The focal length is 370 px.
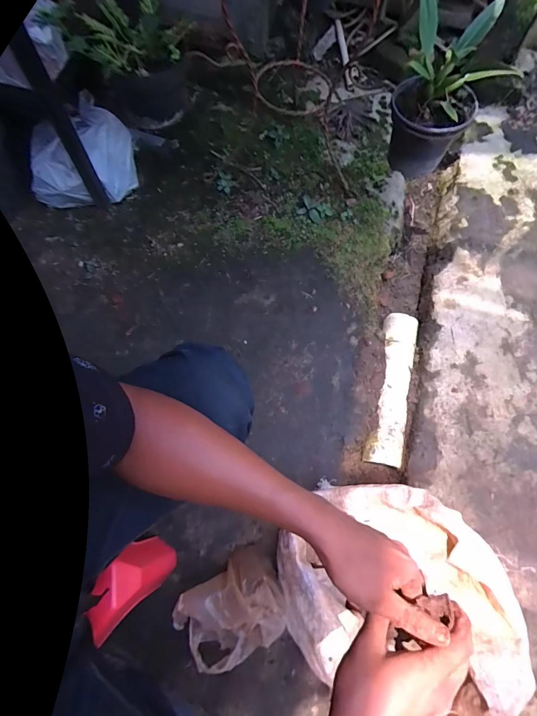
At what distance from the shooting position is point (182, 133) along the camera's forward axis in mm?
1111

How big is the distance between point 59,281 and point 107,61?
0.508 m

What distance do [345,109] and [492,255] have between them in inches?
24.50

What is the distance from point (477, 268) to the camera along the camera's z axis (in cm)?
97.8

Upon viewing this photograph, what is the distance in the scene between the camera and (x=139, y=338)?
0.911m

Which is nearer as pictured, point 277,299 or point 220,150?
point 277,299

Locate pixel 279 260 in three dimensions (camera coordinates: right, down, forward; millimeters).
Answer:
(30, -260, 985)

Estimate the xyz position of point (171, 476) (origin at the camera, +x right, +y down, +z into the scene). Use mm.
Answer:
(-94, 116, 359)

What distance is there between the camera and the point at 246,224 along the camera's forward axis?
100.1 cm

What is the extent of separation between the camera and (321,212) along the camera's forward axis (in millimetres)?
1018

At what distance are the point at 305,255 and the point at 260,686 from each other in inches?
36.94

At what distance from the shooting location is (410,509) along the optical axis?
0.641 metres

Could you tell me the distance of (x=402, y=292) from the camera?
1.053m

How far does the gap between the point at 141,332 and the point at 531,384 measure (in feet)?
3.060

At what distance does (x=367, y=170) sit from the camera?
41.81 inches

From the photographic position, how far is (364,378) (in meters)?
0.891

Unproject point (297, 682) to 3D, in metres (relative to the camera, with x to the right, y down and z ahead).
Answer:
(0.052, 0.593, 0.672)

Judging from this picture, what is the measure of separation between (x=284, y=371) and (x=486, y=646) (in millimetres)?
601

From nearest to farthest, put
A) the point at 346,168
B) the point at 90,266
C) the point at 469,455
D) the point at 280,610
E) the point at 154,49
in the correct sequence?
the point at 280,610 → the point at 154,49 → the point at 469,455 → the point at 90,266 → the point at 346,168

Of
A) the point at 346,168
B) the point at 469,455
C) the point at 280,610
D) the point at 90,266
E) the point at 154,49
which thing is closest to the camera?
the point at 280,610

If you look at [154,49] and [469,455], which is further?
[469,455]

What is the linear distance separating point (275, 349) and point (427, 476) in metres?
0.443
